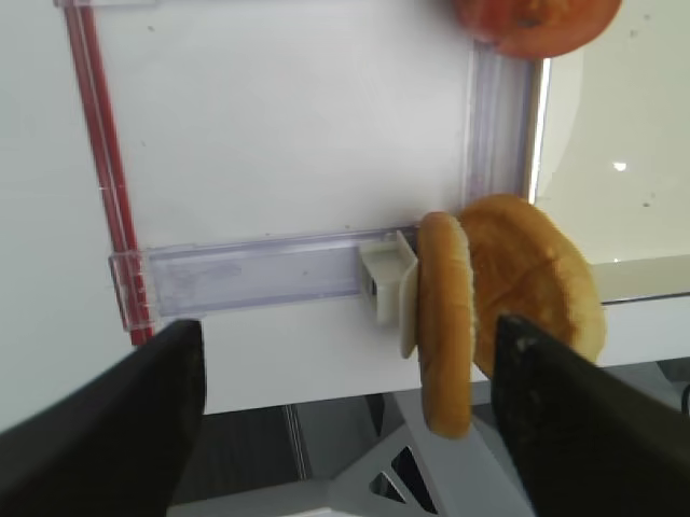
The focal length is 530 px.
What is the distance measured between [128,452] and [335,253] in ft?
0.59

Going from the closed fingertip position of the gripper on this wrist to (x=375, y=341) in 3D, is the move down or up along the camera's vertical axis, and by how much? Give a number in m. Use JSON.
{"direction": "down", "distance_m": 0.030}

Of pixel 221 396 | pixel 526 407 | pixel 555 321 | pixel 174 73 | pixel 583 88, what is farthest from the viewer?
pixel 221 396

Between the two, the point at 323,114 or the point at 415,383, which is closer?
the point at 323,114

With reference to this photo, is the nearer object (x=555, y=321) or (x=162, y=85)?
(x=555, y=321)

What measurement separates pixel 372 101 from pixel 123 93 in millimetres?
105

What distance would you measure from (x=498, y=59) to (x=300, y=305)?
149mm

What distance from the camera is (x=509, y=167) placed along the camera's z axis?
255mm

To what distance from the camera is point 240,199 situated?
0.24 metres

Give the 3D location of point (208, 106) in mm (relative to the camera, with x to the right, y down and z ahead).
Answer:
(-59, -55, 226)

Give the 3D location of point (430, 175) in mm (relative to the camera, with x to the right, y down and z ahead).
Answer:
(40, -28, 252)

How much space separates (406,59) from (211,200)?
0.353ft

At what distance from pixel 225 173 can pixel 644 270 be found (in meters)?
0.22

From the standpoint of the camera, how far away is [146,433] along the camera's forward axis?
9.0 centimetres

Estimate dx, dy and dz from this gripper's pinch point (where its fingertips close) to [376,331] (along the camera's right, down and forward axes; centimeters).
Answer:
(1.5, 2.4, 15.9)

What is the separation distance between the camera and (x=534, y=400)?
98mm

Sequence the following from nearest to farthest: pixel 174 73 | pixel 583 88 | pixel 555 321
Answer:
1. pixel 555 321
2. pixel 174 73
3. pixel 583 88

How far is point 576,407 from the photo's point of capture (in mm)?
82

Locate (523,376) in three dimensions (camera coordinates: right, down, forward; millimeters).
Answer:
(34, 28, 102)

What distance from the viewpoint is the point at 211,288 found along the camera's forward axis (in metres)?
0.26

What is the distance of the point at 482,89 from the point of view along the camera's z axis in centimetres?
24.0

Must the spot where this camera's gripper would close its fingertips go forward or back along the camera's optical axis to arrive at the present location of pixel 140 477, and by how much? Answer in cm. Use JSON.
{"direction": "back", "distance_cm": 3.4}

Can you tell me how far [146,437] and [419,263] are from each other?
138 mm

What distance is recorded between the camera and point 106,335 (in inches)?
10.22

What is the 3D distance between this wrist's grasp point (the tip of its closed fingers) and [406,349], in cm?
10.4

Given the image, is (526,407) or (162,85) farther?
(162,85)

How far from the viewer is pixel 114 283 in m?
0.25
